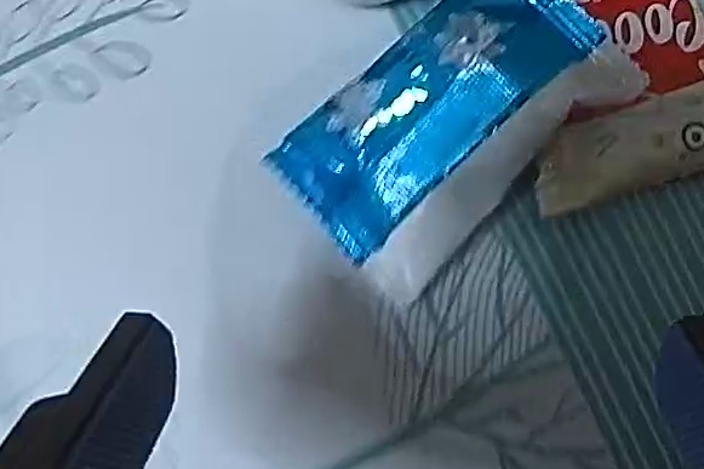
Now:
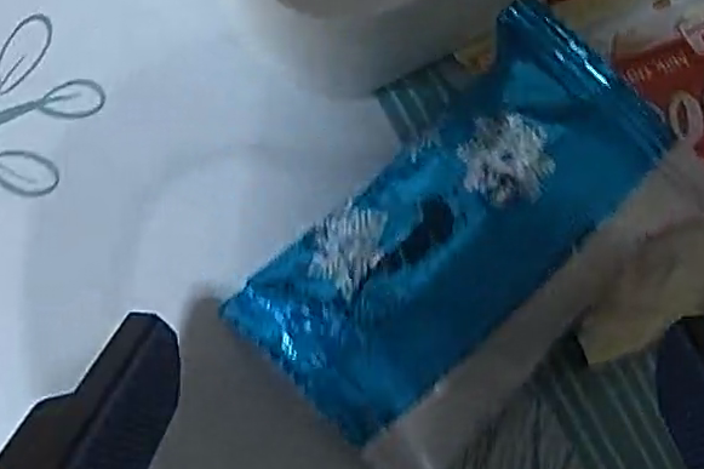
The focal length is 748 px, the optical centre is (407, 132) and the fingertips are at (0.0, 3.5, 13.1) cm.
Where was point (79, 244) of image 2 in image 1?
[162, 112]
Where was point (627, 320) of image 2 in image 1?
[572, 181]
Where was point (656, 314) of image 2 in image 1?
[596, 178]
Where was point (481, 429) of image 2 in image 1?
[453, 251]
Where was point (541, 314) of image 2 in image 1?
[495, 160]
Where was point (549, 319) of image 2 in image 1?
[503, 166]
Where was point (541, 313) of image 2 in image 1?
[495, 159]
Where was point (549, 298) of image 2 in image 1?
[500, 147]
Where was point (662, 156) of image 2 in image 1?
[592, 50]
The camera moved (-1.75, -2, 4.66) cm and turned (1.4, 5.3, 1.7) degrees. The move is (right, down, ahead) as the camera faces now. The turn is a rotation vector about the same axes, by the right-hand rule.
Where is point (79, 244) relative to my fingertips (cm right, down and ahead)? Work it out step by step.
Match in image 1: (162, 112)
Lens distortion: too large to triangulate
Estimated depth: about 13.0 cm
Right of the camera: about -6.2 cm
Down from the camera: about 2.1 cm
Offset = (right, down, depth) - fingertips = (-6.2, 2.1, 13.0) - (0.0, 3.5, 13.1) = (-6.2, -1.4, -0.1) cm
Would closing now pinch that exact spot? no
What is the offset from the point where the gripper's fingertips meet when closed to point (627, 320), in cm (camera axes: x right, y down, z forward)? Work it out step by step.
Match in image 1: (572, 181)
Lens distortion: significant, but it mostly cancels in the depth
Without the rotation = (572, 181) rotated by (-1.4, -5.3, -1.7) degrees = (503, 195)
Shift in y = 195 - 320 = -125 px
Pixels from centre = 195 - 132 = 63 px
Depth = (focal length * move down - pixels from centre * move ahead) / shift = (748 * (-2) - 63 * 4.66) / (-125) = (-1496 - 293.58) / (-125) = -1789.58 / (-125) = 14.3 cm
Right of the camera: about 4.4 cm
Down from the camera: about 3.8 cm
Offset = (right, down, depth) - fingertips = (4.4, 3.8, 14.3) - (0.0, 3.5, 13.1) = (4.4, 0.3, 1.2) cm
Would closing now pinch that exact spot? maybe
